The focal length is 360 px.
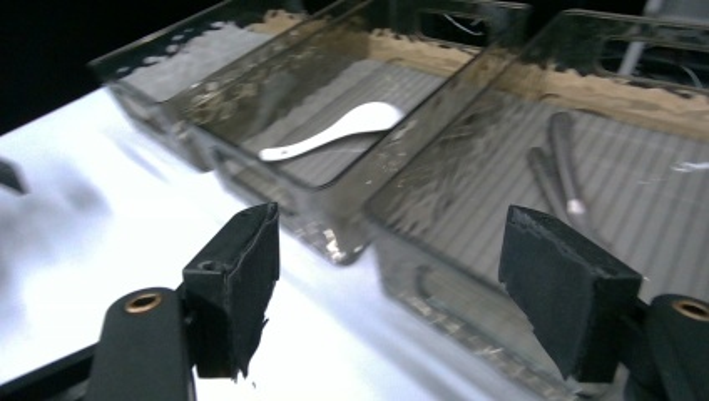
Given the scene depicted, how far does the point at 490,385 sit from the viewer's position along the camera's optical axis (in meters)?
0.181

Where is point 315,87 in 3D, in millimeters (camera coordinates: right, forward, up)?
(-42, 392, 121)

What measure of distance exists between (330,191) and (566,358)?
0.138 m

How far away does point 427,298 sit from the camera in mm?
186

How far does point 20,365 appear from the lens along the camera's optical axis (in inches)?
9.33

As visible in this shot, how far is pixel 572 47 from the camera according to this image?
297 mm

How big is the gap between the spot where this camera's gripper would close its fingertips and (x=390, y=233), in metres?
0.053

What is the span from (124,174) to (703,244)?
0.462 meters

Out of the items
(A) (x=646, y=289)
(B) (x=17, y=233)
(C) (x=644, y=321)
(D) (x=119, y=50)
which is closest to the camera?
(C) (x=644, y=321)

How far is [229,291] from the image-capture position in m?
0.065

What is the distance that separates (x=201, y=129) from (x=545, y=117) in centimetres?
28.1

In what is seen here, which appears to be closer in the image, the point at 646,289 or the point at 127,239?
the point at 646,289

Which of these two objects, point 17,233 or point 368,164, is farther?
point 17,233

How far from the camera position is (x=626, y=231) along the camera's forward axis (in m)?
0.229

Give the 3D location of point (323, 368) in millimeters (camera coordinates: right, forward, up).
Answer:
(-17, 202, -94)

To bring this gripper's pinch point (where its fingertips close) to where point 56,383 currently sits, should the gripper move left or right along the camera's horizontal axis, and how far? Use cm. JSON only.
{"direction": "left", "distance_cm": 5.5}

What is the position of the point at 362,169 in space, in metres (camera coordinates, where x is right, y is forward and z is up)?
(0.004, 0.205, 0.017)

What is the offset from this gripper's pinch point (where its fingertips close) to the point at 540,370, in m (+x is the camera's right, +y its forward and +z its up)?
(0.072, 0.043, -0.067)

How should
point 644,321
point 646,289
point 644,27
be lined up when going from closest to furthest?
point 644,321
point 646,289
point 644,27

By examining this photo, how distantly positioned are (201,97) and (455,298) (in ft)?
0.836

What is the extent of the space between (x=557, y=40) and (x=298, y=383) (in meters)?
0.324

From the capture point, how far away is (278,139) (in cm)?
35.1

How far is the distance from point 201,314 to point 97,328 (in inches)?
9.50

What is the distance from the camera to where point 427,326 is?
0.678 feet

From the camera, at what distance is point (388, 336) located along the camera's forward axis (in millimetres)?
207

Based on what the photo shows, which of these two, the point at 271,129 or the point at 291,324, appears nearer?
the point at 291,324

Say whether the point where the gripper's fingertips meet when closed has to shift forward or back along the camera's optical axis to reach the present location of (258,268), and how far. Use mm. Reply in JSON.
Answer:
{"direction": "back", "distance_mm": 32}
